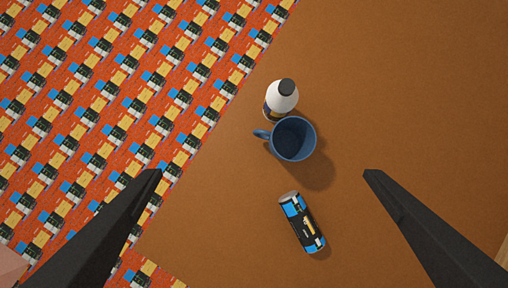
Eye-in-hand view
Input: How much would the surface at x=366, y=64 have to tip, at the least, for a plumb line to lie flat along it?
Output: 90 degrees
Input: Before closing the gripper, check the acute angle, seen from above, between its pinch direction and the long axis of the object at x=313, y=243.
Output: 61 degrees
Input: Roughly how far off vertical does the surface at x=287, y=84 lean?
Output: 90 degrees
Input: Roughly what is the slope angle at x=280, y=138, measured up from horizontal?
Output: 0 degrees
